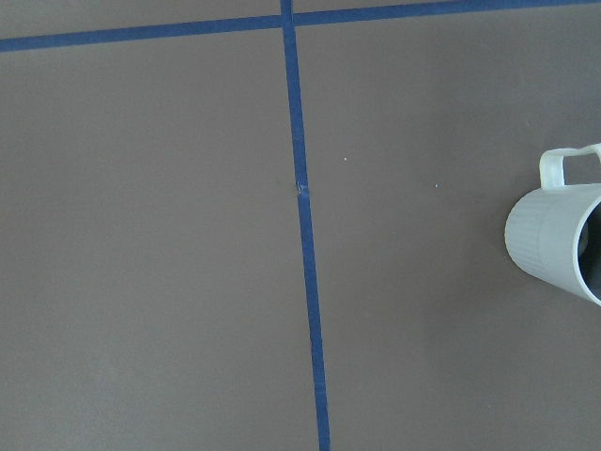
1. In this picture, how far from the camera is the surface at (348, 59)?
13.7 inches.
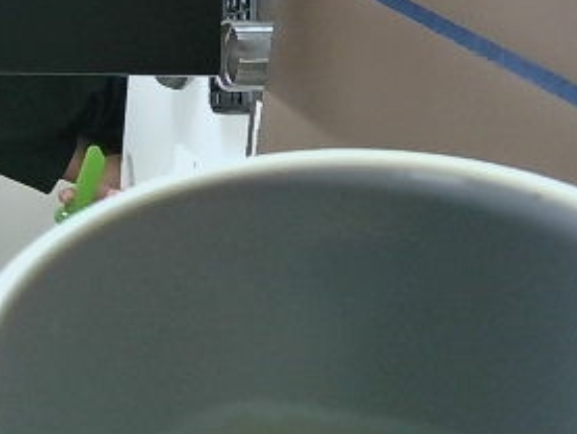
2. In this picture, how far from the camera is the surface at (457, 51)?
20.6 inches.
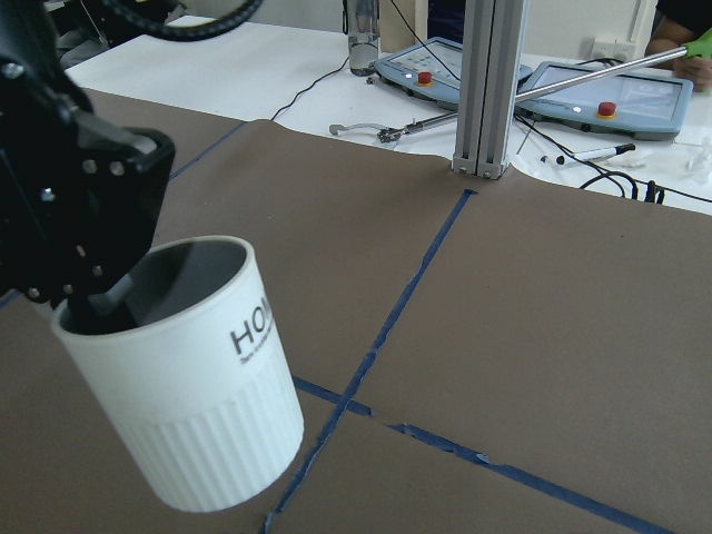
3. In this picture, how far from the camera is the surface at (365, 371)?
18.4 inches.
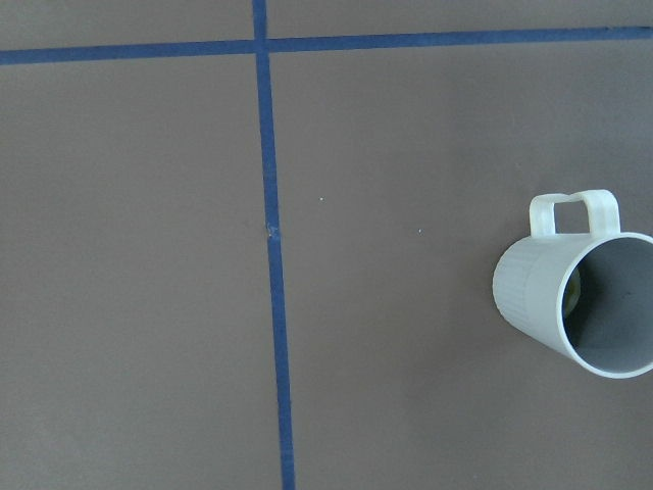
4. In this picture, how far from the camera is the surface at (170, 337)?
13.6 inches.
